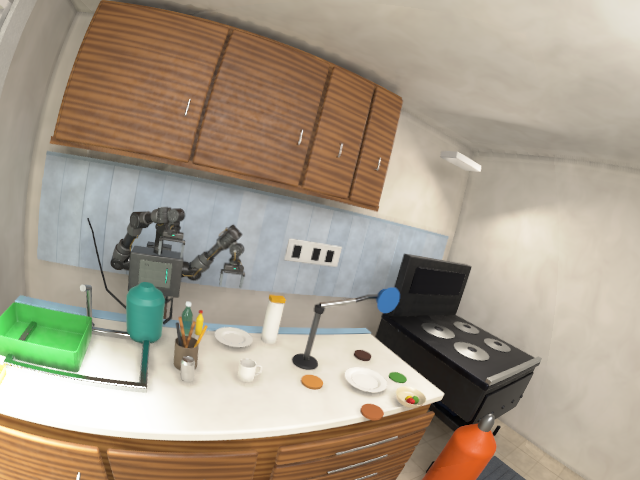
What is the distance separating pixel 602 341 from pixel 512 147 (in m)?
2.302

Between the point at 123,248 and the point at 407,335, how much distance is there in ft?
7.352

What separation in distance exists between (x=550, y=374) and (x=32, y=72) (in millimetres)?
5190

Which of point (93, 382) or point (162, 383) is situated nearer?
point (93, 382)

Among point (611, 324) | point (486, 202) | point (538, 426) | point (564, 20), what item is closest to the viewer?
point (564, 20)

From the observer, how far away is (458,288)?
305.6 cm

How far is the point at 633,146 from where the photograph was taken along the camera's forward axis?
56.69 inches

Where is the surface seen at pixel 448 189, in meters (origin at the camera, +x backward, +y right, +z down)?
(-3.558, 1.616, -0.635)

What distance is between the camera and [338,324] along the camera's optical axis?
10.751ft

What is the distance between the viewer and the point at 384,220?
3144mm

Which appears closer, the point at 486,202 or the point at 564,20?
the point at 564,20

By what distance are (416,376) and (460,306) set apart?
2.082 meters

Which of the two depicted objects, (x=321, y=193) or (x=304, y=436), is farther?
(x=321, y=193)

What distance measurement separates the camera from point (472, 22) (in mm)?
1186

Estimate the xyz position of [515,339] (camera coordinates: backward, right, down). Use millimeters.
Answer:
(-2753, 2157, 1098)

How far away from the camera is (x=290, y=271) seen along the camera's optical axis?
9.233ft

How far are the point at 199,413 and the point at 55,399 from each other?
24.54 inches

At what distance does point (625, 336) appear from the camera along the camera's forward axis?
5.452ft

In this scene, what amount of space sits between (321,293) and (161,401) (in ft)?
6.915

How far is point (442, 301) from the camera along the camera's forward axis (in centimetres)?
299.6

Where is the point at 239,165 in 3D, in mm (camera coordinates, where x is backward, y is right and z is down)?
(-1956, -542, -501)

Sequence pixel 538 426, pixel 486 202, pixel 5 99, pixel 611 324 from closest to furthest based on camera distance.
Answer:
pixel 5 99
pixel 611 324
pixel 538 426
pixel 486 202

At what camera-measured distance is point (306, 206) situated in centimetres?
273.1
